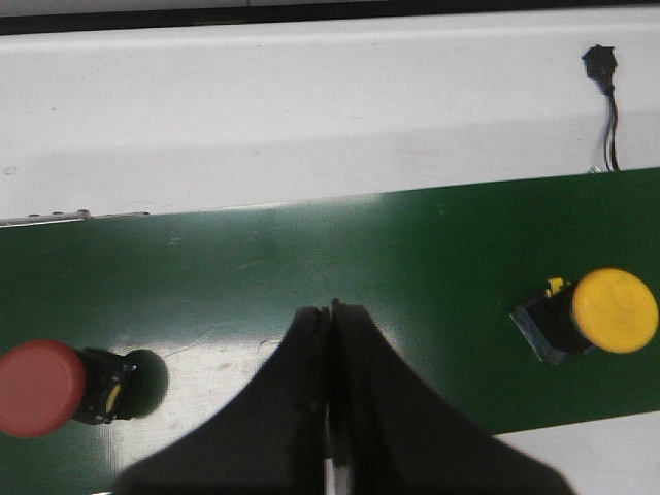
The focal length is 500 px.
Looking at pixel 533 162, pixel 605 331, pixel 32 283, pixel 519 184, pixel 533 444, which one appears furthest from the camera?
pixel 533 162

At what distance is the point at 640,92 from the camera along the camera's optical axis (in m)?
0.424

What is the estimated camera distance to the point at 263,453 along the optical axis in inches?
2.40

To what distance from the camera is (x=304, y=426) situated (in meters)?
0.070

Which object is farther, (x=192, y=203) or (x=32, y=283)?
(x=192, y=203)

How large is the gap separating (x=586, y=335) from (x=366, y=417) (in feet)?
0.644

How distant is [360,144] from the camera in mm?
394

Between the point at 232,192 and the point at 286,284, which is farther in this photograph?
the point at 232,192

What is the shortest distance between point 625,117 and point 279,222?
0.305m

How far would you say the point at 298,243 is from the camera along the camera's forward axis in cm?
30.0

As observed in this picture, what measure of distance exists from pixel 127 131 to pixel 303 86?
0.140m

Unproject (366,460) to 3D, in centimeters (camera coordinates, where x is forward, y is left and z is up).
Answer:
(7.0, -0.5, -3.2)

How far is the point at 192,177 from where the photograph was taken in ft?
1.236

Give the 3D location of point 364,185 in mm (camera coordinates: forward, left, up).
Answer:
(384, -26, 30)

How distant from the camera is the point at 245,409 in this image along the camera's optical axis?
0.240 ft

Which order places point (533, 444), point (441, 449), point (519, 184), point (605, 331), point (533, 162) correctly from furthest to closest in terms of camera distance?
point (533, 162)
point (533, 444)
point (519, 184)
point (605, 331)
point (441, 449)

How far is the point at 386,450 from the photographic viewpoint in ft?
0.211

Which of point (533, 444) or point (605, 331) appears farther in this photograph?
point (533, 444)

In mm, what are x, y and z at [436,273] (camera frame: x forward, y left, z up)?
(300, -63, -29)

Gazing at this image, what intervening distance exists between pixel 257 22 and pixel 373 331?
1.242ft

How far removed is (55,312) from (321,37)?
28.7cm

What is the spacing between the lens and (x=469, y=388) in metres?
0.283

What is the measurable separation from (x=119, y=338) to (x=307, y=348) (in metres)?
0.218
